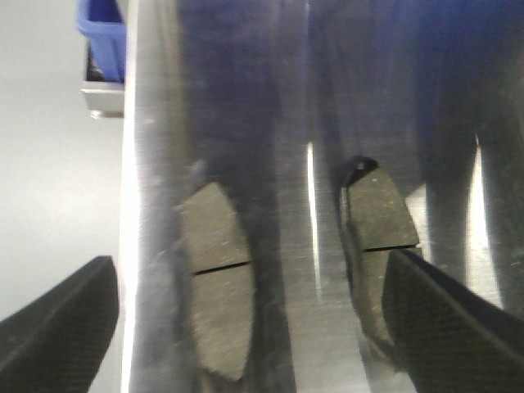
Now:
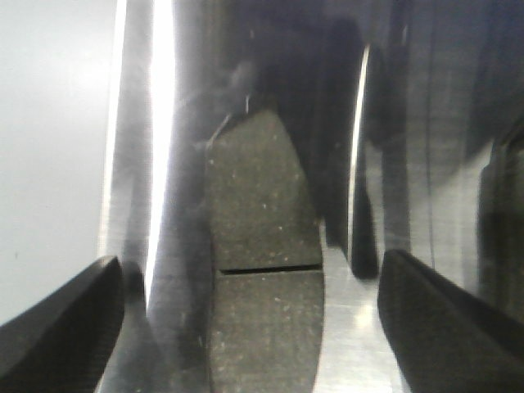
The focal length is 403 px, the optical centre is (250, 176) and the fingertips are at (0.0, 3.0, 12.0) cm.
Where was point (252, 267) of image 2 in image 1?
[210, 267]
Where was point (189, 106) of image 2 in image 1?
[169, 187]
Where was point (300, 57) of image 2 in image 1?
[230, 154]
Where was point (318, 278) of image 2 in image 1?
[247, 269]
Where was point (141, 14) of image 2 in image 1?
[138, 140]
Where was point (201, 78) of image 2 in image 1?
[174, 171]
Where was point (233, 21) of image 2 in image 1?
[190, 140]
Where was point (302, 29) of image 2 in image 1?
[230, 139]
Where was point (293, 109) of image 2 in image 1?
[228, 180]
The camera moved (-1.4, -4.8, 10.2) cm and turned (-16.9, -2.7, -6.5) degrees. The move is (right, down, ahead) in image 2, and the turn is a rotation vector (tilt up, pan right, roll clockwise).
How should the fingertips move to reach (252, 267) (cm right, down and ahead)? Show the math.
Same point in image 1: (210, 267)
Lens distortion: small
Corrected for the turn = (210, 267) rotated by (16.9, 2.7, 6.5) degrees = (227, 143)
Parallax in y = 143 - 267 = -124 px
Pixels from centre = 143 - 176 = -33 px
Depth = (focal length × move down - pixels from centre × move ahead) / parallax = (403 × (-4.8) - (-33) × 10.2) / (-124) = (-1934.4 - (-336.6)) / (-124) = -1597.8 / (-124) = 12.9 cm
Right of the camera = (x - centre x) × depth / focal length = (252 - 250) × 12.9 / 403 = 0.1 cm
Down from the camera = (y - centre y) × depth / focal length = (267 - 176) × 12.9 / 403 = 2.9 cm
From the fingertips = (right, down, depth) - fingertips = (0.1, 2.9, 12.9) - (0.0, 3.0, 12.0) = (0.1, -0.1, 0.9) cm
Between the fingers? maybe
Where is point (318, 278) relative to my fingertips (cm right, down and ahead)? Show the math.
Same point in image 1: (247, 269)
Lens distortion: small
Corrected for the turn = (247, 269) rotated by (16.9, 2.7, 6.5) degrees = (262, 149)
Parallax in y = 149 - 278 = -129 px
Pixels from centre = 149 - 176 = -27 px
Depth = (focal length × move down - pixels from centre × move ahead) / parallax = (403 × (-4.8) - (-27) × 10.2) / (-129) = (-1934.4 - (-275.4)) / (-129) = -1659 / (-129) = 12.9 cm
Right of the camera = (x - centre x) × depth / focal length = (318 - 250) × 12.9 / 403 = 2.2 cm
Down from the camera = (y - centre y) × depth / focal length = (278 - 176) × 12.9 / 403 = 3.3 cm
From the fingertips = (right, down, depth) - fingertips = (2.2, 3.3, 12.9) - (0.0, 3.0, 12.0) = (2.2, 0.3, 0.9) cm
Between the fingers? maybe
